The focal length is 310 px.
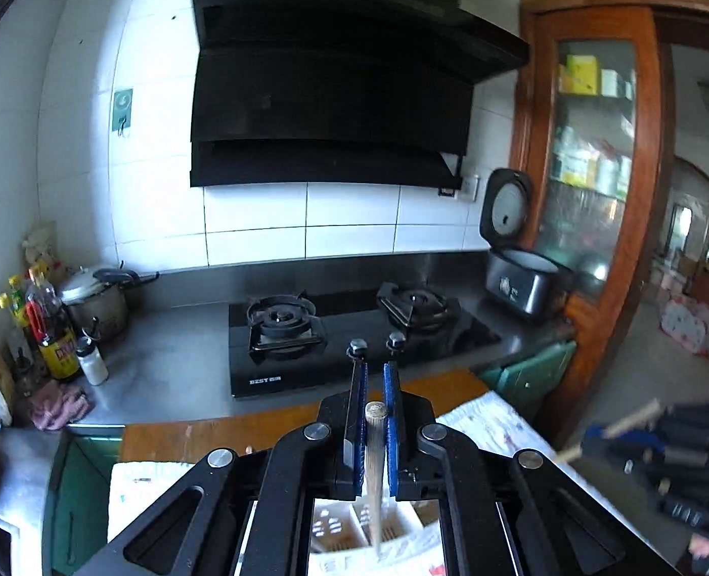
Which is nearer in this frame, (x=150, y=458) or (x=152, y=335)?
(x=150, y=458)

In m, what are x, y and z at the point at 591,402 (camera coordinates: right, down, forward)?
(1.084, 0.534, 1.061)

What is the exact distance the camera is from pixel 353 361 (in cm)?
74.7

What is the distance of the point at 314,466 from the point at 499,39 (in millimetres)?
979

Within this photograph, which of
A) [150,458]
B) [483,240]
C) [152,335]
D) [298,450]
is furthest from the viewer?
[483,240]

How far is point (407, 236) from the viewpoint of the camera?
114.8 cm

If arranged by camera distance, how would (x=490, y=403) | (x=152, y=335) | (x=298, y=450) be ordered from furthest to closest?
(x=152, y=335)
(x=490, y=403)
(x=298, y=450)

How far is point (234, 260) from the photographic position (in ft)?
3.163

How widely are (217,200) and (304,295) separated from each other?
40.1 cm

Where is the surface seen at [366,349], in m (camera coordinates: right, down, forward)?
(0.030, 0.158, 0.796)

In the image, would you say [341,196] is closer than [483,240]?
Yes

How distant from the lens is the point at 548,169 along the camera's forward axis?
3.350 feet

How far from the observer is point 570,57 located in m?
0.755

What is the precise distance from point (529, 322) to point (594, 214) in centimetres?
49.1

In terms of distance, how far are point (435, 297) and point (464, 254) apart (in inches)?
15.06

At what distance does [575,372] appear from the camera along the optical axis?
3.091 feet

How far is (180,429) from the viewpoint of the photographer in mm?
484

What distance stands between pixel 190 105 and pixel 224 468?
0.979 meters

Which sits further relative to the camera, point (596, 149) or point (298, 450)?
point (596, 149)

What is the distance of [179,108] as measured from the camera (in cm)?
70.0

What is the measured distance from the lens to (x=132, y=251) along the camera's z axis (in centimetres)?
81.7

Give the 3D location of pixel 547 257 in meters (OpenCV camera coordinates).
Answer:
(0.775, -0.128, 1.084)
